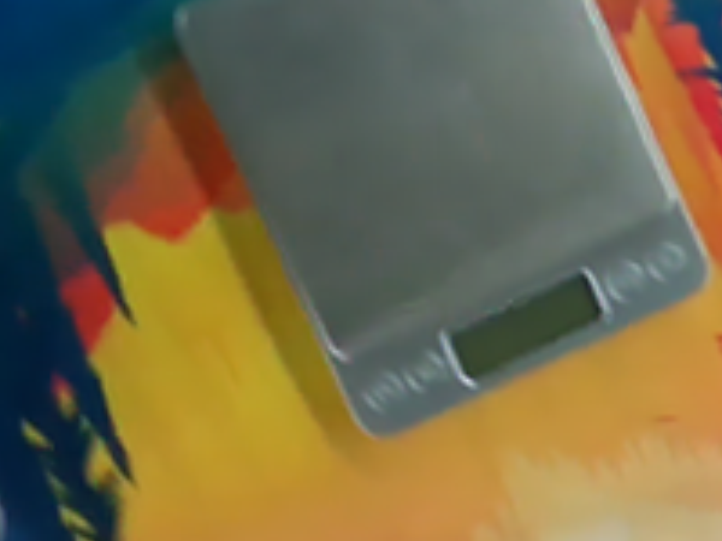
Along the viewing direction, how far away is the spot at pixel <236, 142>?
around 40.1 cm
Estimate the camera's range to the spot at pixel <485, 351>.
around 40.1 cm
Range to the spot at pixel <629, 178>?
around 39.7 cm
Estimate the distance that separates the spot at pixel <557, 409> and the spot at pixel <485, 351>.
around 2.6 cm
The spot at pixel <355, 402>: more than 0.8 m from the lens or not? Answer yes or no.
no
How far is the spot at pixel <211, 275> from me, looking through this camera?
around 41.1 cm
